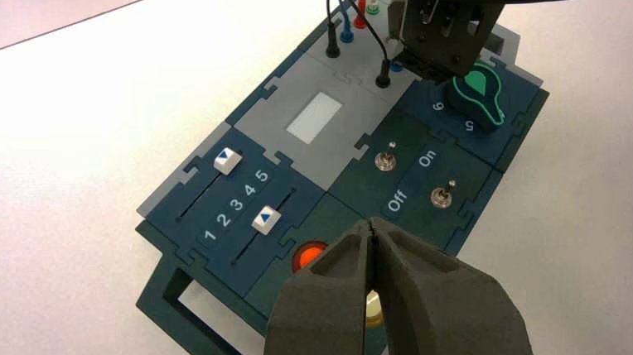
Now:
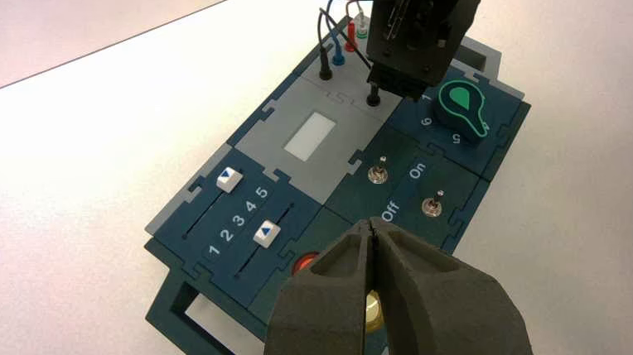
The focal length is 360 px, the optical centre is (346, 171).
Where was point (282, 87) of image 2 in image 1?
[285, 64]
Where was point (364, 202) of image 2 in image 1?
[370, 190]
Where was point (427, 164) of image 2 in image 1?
[438, 151]
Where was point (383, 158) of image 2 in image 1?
[392, 144]
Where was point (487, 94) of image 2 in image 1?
[504, 80]
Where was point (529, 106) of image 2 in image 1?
[547, 94]
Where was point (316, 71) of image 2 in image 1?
[323, 48]
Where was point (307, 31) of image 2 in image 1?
[313, 5]
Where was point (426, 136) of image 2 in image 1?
[437, 122]
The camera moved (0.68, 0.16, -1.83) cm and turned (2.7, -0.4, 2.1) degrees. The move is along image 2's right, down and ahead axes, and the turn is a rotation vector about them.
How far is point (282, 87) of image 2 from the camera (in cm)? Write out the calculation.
In image 1: (285, 64)
Lens distortion: small
Without the rotation = (285, 64) rotated by (-2.7, 0.4, -2.1) degrees = (285, 85)
Disparity in x = 285 - 282 = 3 px, too small to triangulate
Depth ≈ 35.6 cm
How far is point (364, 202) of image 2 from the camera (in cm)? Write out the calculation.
In image 1: (370, 190)
Lens distortion: small
Without the rotation = (370, 190) rotated by (-2.7, 0.4, -2.1) degrees = (374, 206)
Disparity in x = 374 - 364 = 10 px
Pixels from centre = 374 - 346 = 28 px
Depth = (focal length × move right - pixels from centre × move ahead) / disparity = (360 × 0.68 - 28 × (-1.83)) / 10 = (244.8 - (-51.24)) / 10 = 296.04 / 10 = 29.6 cm
